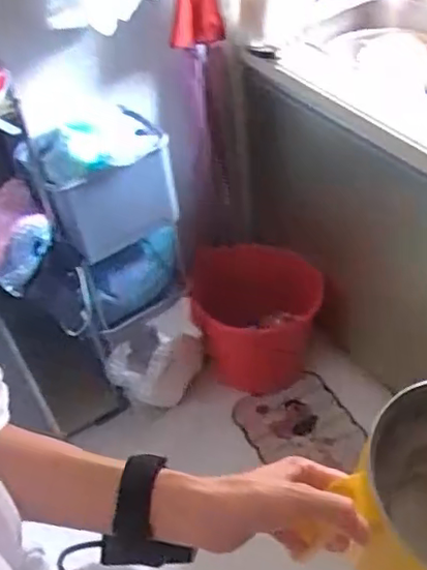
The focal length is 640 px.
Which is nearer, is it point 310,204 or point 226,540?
point 226,540

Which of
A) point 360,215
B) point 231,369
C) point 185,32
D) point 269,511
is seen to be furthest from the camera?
point 231,369

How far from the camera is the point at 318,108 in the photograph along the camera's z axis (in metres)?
1.306

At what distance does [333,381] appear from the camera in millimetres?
1595

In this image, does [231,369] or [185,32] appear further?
[231,369]

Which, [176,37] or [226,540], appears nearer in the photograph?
[226,540]

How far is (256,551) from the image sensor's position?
46.98 inches

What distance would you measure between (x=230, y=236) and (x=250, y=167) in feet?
0.745

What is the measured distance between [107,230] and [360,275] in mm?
611

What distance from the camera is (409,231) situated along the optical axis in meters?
1.337

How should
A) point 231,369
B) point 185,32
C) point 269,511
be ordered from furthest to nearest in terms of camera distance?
point 231,369 → point 185,32 → point 269,511

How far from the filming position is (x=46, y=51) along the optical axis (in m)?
1.196

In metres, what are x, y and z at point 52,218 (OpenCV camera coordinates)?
(-0.306, -0.125, 1.257)

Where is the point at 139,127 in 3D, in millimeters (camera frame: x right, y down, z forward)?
(-145, -308, 1289)

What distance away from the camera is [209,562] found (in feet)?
4.045

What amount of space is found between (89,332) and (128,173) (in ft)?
1.336

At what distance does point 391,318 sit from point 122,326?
0.629m

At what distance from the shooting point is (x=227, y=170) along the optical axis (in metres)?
1.622

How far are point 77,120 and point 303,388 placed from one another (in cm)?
83.5

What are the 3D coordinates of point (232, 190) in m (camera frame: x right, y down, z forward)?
(0.048, -0.240, 1.656)

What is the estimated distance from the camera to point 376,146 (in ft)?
4.077

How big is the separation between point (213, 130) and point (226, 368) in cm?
58.9

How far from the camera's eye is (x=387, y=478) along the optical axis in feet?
1.740
